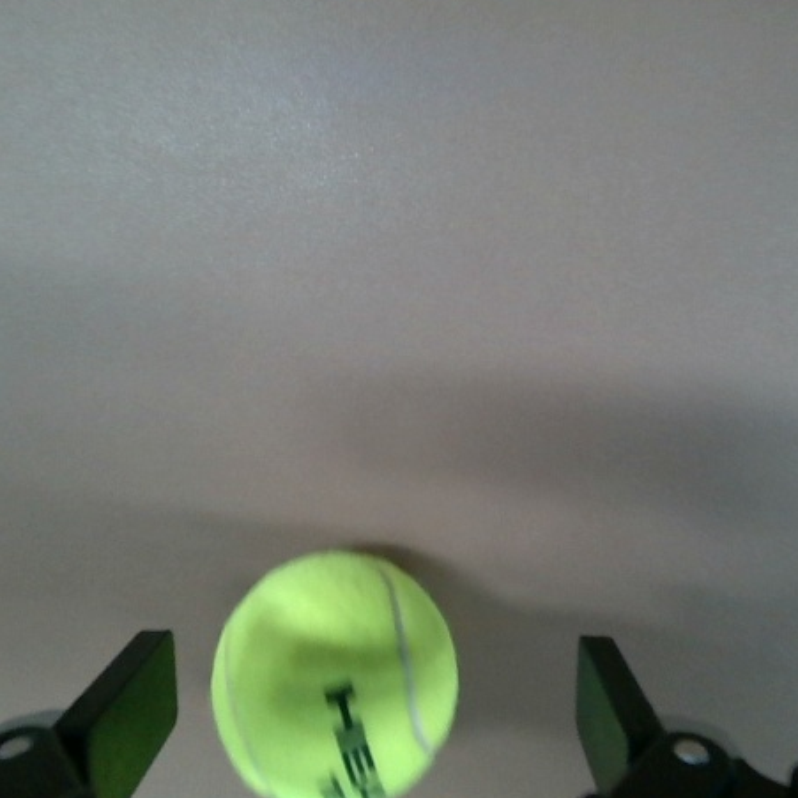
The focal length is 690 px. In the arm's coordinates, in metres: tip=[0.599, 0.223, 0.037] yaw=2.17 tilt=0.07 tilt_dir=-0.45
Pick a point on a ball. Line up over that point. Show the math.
Ball: pixel (333, 680)
Spot straight below the gripper: (382, 650)
Offset right in the image: about -0.010 m
Offset up in the image: about -0.004 m
Image right, in the arm's axes = (cos(yaw), sin(yaw)) = (cos(2.17), sin(2.17)) = (-0.564, 0.826)
Image up, in the arm's axes = (-sin(yaw), cos(yaw)) = (-0.826, -0.564)
Move = offset right * image right + offset up * image up = -0.010 * (-0.564, 0.826) + (-0.004) * (-0.826, -0.564) = (0.009, -0.006) m
Target = tip + move = (0.599, 0.223) + (0.009, -0.006) = (0.608, 0.217) m
Length of the move = sqrt(0.009^2 + (-0.006)^2) = 0.011 m
Already lined up (within 0.02 m)? 0.011 < 0.02, so yes
